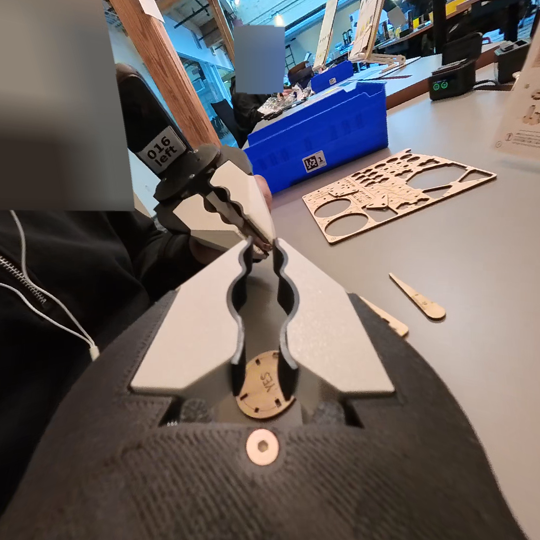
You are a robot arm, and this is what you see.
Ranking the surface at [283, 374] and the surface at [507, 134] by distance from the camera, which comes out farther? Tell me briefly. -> My answer is the surface at [507, 134].
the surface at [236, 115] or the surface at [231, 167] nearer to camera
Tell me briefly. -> The surface at [231, 167] is the nearer one.
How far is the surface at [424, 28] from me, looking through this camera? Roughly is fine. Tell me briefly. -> The surface at [424, 28] sits about 126in away.
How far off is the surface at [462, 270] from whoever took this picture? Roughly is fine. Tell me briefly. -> 8in, roughly.
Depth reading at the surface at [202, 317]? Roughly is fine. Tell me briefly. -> Depth: 3in.
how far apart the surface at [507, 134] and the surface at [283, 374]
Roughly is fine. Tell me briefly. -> Somewhere around 15in.
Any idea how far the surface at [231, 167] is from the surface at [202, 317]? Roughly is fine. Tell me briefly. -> approx 6in
